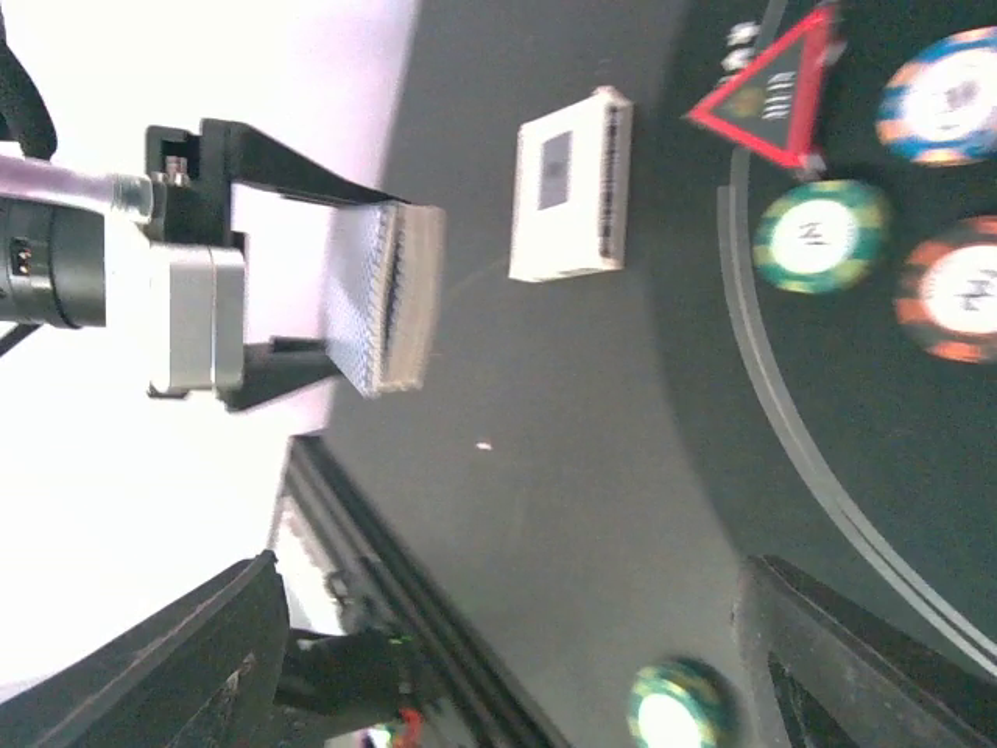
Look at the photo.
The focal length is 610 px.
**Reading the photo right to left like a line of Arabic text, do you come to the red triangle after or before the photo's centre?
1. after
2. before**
2

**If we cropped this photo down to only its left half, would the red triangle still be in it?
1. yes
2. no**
2

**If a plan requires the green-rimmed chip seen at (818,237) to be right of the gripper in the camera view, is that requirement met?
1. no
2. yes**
2

